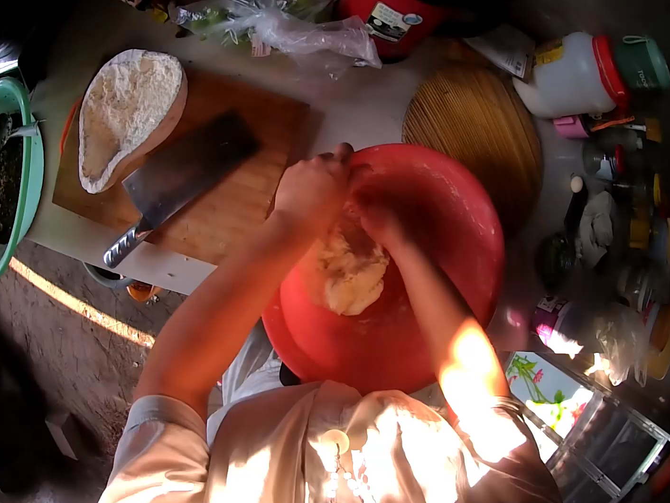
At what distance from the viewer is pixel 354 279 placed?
0.38 meters

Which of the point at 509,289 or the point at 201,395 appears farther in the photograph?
the point at 509,289

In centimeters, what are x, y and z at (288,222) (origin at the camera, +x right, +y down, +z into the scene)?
(-4.7, -3.0, 28.9)

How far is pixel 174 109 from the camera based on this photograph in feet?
0.90

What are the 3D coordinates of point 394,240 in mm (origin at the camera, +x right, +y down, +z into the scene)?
(74, -14, 358)

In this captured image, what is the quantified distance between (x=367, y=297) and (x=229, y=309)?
0.21m

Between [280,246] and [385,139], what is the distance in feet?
0.98

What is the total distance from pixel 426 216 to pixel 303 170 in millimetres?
260

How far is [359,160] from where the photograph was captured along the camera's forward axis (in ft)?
1.08

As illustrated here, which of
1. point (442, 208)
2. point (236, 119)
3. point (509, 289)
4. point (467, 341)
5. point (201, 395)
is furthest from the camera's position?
point (509, 289)

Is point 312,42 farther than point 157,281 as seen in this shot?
No

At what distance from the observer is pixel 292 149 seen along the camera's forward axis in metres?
0.42

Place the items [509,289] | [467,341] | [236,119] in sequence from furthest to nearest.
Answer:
[509,289], [236,119], [467,341]

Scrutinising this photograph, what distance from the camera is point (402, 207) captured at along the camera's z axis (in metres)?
0.48

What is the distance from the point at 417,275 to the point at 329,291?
11.5 cm

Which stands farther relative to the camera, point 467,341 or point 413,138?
point 413,138

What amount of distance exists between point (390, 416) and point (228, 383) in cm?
39.8

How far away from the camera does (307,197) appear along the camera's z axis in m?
0.29

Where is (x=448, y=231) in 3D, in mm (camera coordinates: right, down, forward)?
(196, -35, 472)

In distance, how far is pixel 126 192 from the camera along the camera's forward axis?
0.35 m

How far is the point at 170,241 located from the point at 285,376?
26.9 centimetres

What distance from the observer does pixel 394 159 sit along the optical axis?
0.35 m

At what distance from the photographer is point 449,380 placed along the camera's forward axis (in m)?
0.29
